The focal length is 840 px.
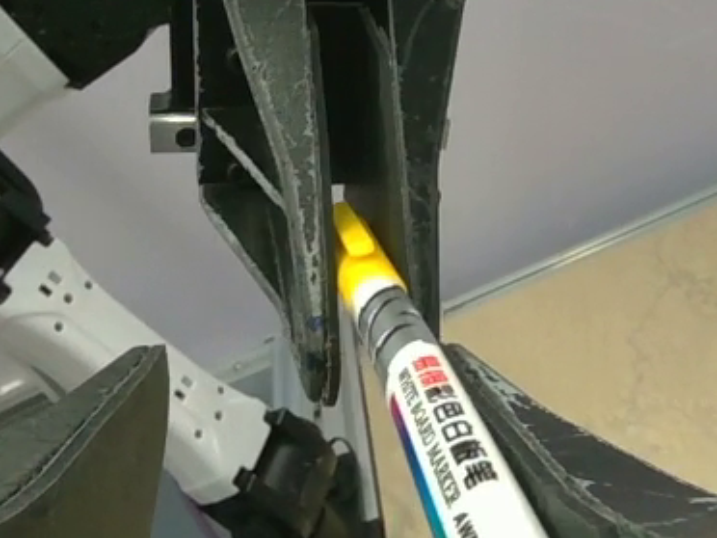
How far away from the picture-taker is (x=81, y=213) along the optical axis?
2.549 feet

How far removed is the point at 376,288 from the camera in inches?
5.81

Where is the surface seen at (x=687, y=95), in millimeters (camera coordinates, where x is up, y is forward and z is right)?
(158, 767, 296)

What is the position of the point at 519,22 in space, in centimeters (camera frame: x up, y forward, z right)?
(21.0, 71.0, 13.6)

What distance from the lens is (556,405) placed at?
67.2cm

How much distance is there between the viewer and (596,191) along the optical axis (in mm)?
819

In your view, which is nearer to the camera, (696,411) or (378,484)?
(696,411)

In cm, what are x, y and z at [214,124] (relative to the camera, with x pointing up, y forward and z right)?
(3.4, 19.4, -3.4)

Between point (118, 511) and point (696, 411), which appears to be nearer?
point (118, 511)

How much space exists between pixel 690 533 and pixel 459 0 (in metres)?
0.13

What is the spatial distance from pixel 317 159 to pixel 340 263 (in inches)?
0.81

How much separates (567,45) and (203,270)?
40.2 centimetres

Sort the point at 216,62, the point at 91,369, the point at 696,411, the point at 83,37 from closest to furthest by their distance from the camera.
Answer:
1. the point at 216,62
2. the point at 83,37
3. the point at 91,369
4. the point at 696,411

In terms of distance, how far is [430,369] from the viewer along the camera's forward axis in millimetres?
119

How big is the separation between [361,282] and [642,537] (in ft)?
0.29

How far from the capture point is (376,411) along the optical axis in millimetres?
752

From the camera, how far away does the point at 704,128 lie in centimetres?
78.8

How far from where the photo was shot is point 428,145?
0.550ft

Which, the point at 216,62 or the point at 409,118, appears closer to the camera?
the point at 409,118

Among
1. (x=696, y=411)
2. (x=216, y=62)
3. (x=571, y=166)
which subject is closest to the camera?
(x=216, y=62)

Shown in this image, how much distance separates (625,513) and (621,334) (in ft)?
2.12

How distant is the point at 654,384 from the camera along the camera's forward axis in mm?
646

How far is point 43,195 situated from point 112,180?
68mm
